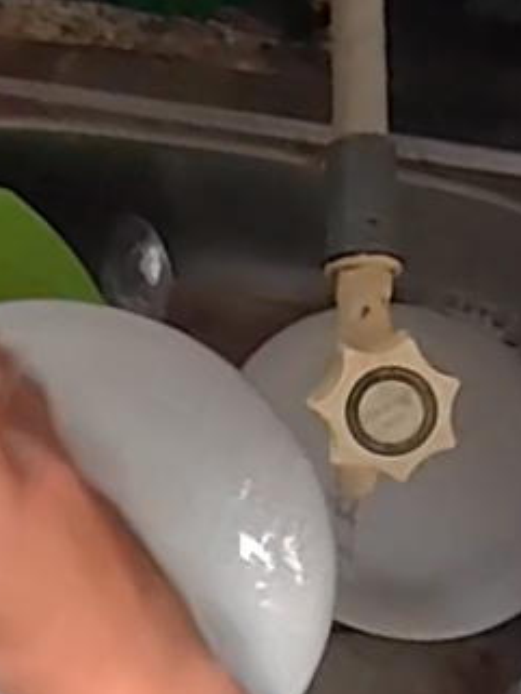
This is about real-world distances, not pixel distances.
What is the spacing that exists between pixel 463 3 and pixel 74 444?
1.051 feet

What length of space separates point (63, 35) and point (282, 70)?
12.0 cm

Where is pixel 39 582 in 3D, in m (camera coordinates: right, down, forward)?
(-0.067, 0.071, 0.361)

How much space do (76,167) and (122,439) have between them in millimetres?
238

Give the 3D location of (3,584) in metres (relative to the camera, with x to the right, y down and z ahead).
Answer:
(-0.079, 0.073, 0.366)

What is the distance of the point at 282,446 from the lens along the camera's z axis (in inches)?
18.92

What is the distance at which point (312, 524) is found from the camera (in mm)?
468

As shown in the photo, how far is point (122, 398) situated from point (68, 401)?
2.2 cm

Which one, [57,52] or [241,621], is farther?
[57,52]

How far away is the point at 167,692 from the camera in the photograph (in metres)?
0.353

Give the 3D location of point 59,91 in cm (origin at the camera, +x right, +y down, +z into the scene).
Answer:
(-10.8, -13.6, 65.1)

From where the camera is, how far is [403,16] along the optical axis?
0.640m

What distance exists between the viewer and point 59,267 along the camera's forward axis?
2.155ft

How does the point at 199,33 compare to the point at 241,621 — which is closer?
the point at 241,621

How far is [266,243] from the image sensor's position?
729 millimetres

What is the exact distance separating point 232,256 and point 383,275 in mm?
251

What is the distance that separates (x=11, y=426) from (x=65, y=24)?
329mm

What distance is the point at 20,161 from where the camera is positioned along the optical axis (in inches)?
25.50

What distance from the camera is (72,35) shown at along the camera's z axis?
26.16 inches

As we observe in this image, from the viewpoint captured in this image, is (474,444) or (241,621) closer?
(241,621)

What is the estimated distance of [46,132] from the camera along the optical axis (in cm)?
64.7
